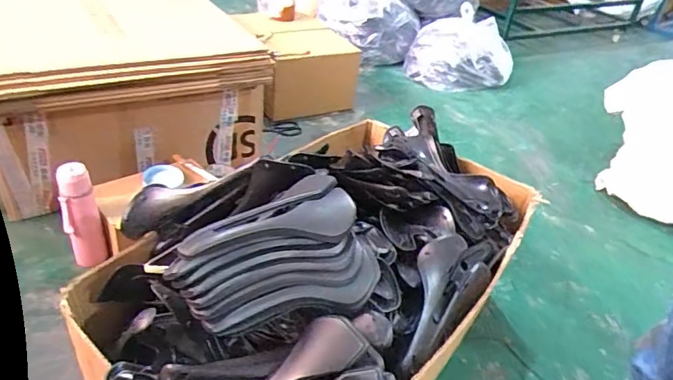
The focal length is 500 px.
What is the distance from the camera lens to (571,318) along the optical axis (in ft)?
3.790

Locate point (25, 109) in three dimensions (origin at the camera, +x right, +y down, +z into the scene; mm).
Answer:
(-665, -172, 1074)

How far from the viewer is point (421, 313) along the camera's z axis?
2.428ft

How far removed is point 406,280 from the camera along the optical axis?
0.794 meters

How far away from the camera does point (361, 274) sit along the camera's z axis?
0.633m

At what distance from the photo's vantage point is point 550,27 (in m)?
2.502

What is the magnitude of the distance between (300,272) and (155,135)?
2.947ft

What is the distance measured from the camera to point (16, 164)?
1183 millimetres

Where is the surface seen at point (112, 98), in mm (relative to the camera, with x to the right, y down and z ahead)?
(-519, -211, 1161)

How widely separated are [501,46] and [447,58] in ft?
0.929

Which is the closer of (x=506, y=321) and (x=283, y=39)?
(x=506, y=321)

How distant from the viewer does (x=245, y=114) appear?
151.1cm

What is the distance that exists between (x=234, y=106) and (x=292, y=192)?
2.724 feet

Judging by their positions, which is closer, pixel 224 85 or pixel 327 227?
pixel 327 227

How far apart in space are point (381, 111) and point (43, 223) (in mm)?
1219

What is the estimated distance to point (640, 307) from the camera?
4.055ft

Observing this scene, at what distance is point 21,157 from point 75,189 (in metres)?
0.252

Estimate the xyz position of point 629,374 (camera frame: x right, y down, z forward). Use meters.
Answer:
(0.617, 0.387, 1.039)

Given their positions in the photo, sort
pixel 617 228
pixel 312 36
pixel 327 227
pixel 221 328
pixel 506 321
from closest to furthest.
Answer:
pixel 221 328 < pixel 327 227 < pixel 506 321 < pixel 617 228 < pixel 312 36

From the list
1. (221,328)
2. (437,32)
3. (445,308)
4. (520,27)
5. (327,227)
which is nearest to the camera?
(221,328)

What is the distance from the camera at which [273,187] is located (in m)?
0.761

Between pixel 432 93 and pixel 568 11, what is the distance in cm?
91.1

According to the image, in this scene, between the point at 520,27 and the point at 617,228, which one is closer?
the point at 617,228
